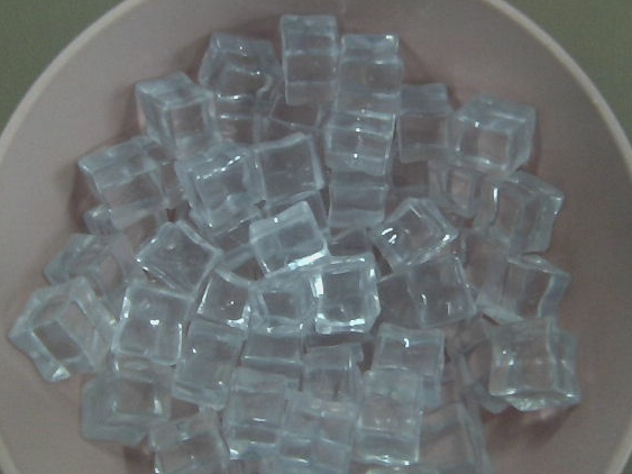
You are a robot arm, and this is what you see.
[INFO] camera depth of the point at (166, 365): 178 mm.
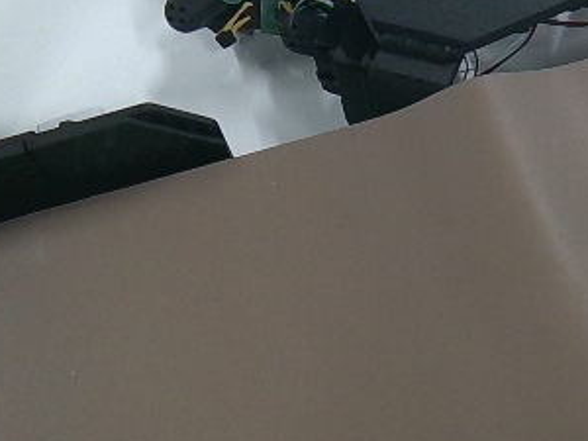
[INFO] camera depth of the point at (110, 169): 565 mm.
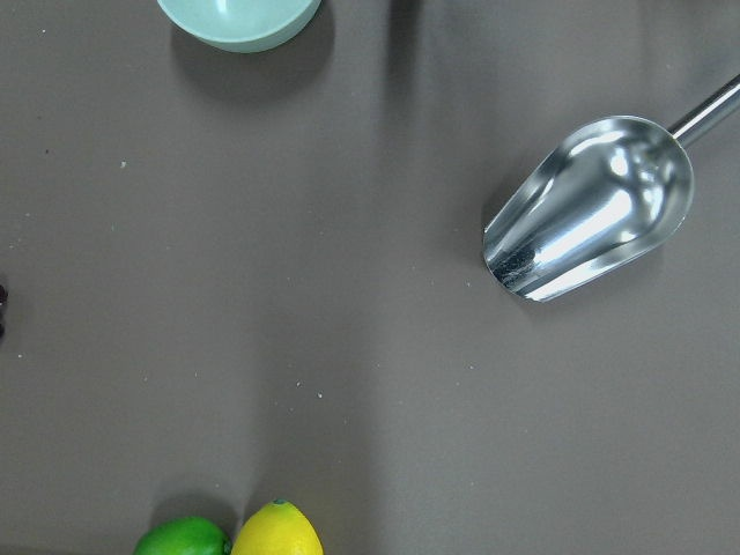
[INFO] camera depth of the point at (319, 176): 422 mm.
